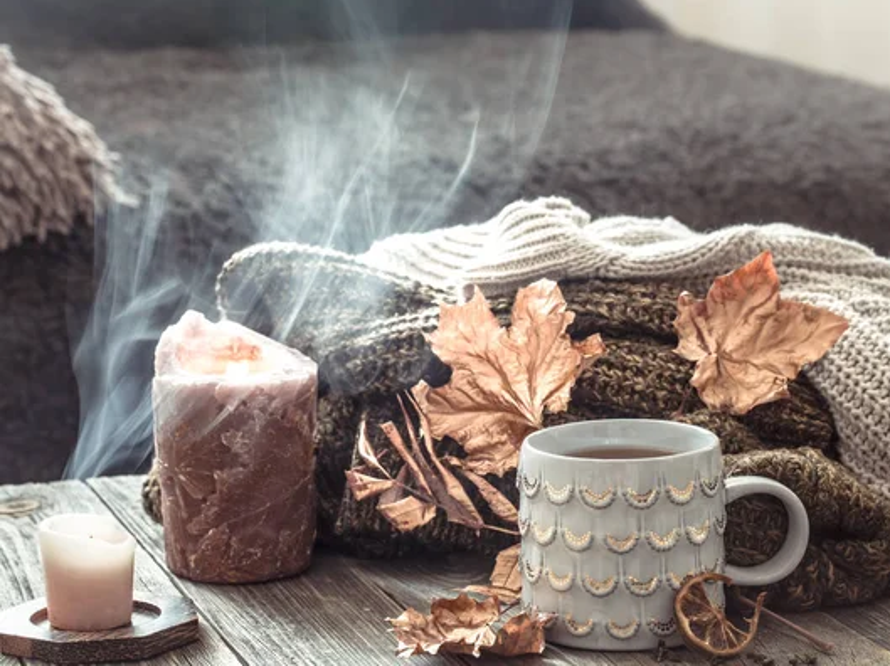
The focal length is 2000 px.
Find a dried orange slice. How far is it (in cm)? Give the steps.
Pixel: (712, 619)
Endpoints: (680, 587), (742, 650)
Span in the image = sqrt((742 - 680)^2 + (650 - 587)^2) = 88 px
Physical span: about 3.8 cm
Depth = focal length * physical span / span in the image = 2000 * 3.8 / 88 = 86.4 cm
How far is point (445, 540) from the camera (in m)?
0.983
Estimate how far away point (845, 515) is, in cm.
92.3
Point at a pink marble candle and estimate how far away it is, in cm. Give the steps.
Pixel: (234, 453)
Endpoints: (221, 322), (248, 581)
Span in the image = sqrt((248 - 221)^2 + (581 - 322)^2) = 260 px
Physical span: about 12.4 cm
Depth = focal length * physical span / span in the image = 2000 * 12.4 / 260 = 95.4 cm
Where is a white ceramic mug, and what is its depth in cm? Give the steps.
Pixel: (633, 530)
Endpoints: (522, 547), (801, 503)
Span in the image = sqrt((801 - 522)^2 + (547 - 503)^2) = 282 px
Physical span: about 12.2 cm
Depth = focal length * physical span / span in the image = 2000 * 12.2 / 282 = 86.5 cm
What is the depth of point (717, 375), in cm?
95.2
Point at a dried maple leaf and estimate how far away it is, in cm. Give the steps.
Pixel: (503, 374)
Endpoints: (456, 441), (559, 288)
Span in the image = sqrt((559 - 456)^2 + (441 - 288)^2) = 184 px
Physical span: about 8.7 cm
Depth = focal length * physical span / span in the image = 2000 * 8.7 / 184 = 94.6 cm
